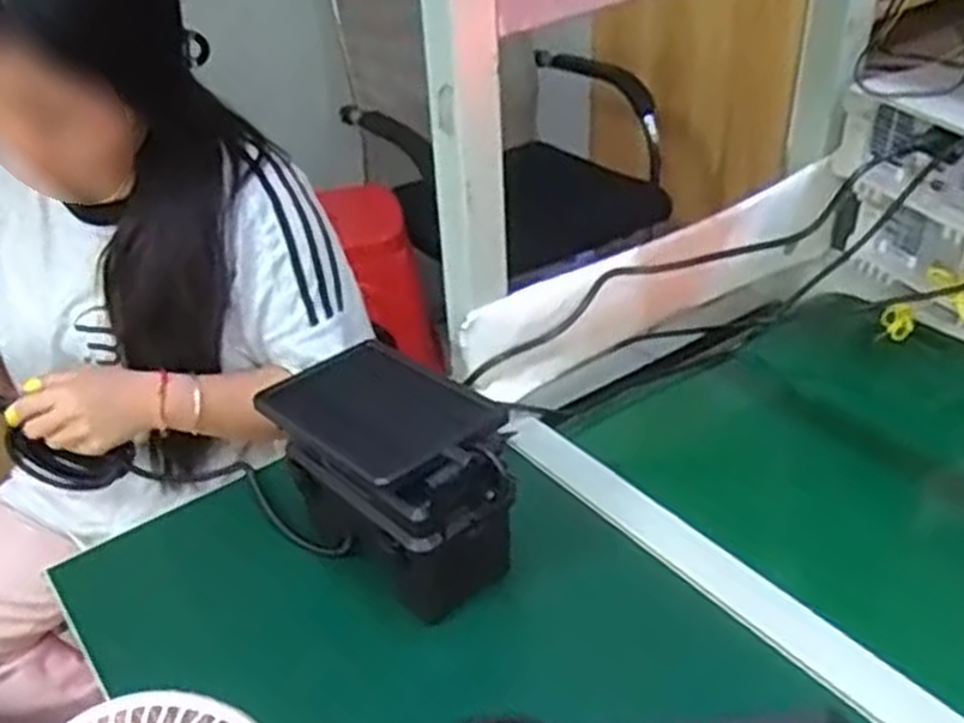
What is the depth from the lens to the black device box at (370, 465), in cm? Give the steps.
Edges: (345, 351), (467, 601)
Physical span parallel to the image plane: about 21.3 cm
Span in the image = sqrt((467 - 345)^2 + (601 - 351)^2) = 278 px
Focal length: about 940 px
Depth = focal length * physical span / span in the image = 940 * 21.3 / 278 = 72.0 cm
